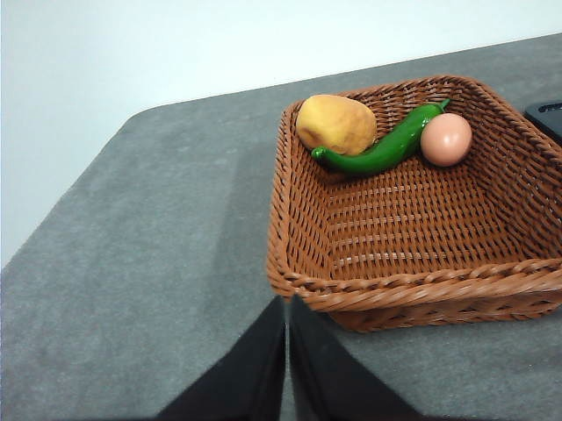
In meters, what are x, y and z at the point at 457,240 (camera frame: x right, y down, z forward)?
(0.122, 0.021, 0.288)

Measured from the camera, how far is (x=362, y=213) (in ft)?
1.093

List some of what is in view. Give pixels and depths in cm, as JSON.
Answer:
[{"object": "woven brown wicker basket", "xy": [386, 290], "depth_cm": 19.1}, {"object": "pale pink egg", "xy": [447, 139], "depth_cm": 34.4}, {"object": "long green chilli pepper", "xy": [382, 152], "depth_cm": 36.5}]

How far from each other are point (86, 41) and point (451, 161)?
0.610 meters

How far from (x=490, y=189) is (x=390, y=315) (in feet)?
0.528

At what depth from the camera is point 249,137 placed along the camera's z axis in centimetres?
53.5

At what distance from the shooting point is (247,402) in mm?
71

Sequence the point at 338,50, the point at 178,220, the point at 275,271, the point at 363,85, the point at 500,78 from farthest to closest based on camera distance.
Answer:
the point at 338,50, the point at 363,85, the point at 500,78, the point at 178,220, the point at 275,271

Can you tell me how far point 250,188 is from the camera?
42.0 centimetres

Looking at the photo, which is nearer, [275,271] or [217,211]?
[275,271]

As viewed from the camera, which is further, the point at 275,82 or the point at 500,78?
the point at 275,82

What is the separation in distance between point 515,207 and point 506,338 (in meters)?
0.101

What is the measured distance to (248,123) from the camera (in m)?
0.582

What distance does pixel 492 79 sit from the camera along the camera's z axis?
1.823ft

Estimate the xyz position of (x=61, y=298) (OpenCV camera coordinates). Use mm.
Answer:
(-183, 71, 324)

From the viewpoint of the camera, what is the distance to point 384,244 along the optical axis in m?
0.298

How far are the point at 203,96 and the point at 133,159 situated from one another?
22.9 cm

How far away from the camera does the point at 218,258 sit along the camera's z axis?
1.089ft
